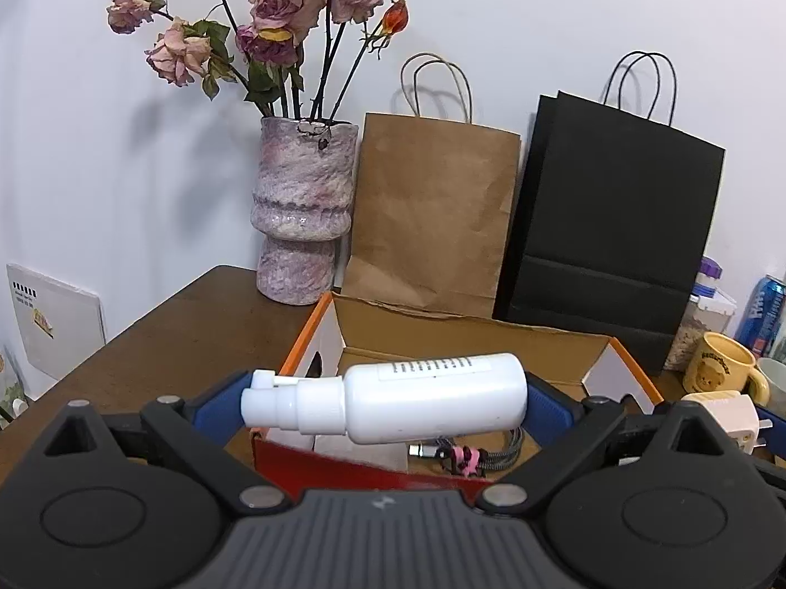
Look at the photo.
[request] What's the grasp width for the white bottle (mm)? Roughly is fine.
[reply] ~27 millimetres
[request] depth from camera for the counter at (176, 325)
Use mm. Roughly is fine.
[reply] ~439 millimetres
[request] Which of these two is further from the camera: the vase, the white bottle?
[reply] the vase
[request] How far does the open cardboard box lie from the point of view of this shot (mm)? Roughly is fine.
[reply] ~421 millimetres
